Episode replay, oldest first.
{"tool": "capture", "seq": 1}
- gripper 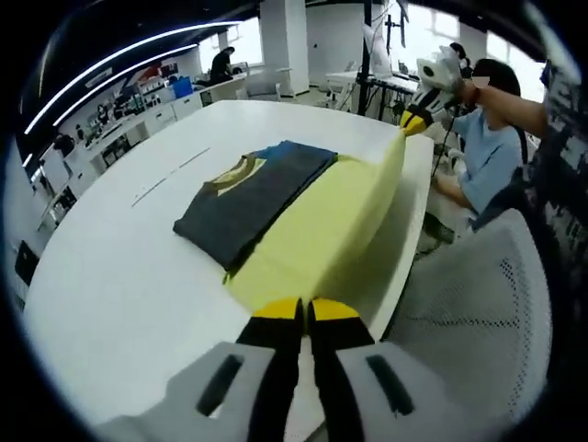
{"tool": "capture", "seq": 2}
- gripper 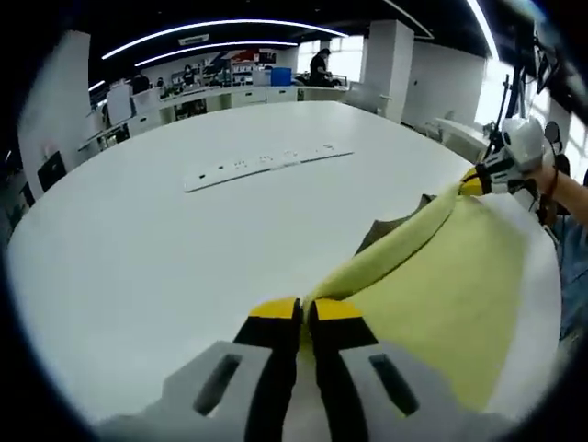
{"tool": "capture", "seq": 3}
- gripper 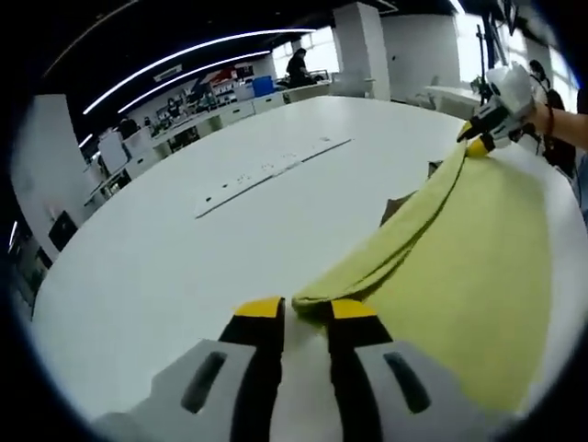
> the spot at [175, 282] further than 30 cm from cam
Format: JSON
{"result": false}
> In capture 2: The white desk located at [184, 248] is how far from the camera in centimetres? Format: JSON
{"result_cm": 15.7}
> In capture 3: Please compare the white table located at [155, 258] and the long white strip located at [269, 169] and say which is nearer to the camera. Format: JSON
{"result": "white table"}
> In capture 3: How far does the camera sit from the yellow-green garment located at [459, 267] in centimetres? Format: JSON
{"result_cm": 11.0}
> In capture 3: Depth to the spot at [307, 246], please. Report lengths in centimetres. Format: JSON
{"result_cm": 16.4}
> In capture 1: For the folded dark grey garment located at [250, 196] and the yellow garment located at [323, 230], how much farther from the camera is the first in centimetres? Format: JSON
{"result_cm": 5.0}
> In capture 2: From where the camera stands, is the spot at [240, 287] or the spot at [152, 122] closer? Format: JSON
{"result": "spot at [240, 287]"}
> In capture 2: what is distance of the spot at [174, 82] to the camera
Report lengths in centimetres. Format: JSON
{"result_cm": 321.8}
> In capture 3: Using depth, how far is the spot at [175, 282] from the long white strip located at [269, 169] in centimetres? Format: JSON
{"result_cm": 20.6}
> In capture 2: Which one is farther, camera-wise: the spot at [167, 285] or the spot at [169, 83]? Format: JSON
{"result": "spot at [169, 83]"}
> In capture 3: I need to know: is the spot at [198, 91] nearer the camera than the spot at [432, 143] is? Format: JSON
{"result": false}
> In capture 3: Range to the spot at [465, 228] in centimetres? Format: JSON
{"result_cm": 13.5}
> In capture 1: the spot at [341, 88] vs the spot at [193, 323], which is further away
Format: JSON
{"result": "spot at [341, 88]"}
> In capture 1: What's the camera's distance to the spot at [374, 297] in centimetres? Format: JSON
{"result_cm": 21.1}
